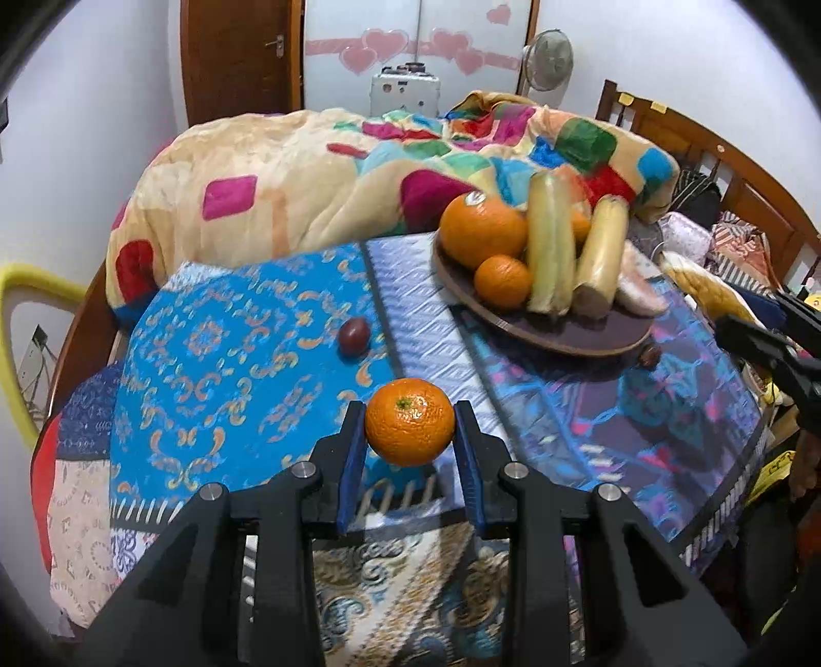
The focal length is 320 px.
open gripper how much for the small dark red fruit seen at (354, 334)? 0.8 inches
Compare the bulky colourful blanket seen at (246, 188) with the brown plate: which one is closer to the camera? The brown plate
How much is the distance from the small dark red fruit seen at (354, 334) to the bulky colourful blanket seen at (246, 188)? 14.9 inches
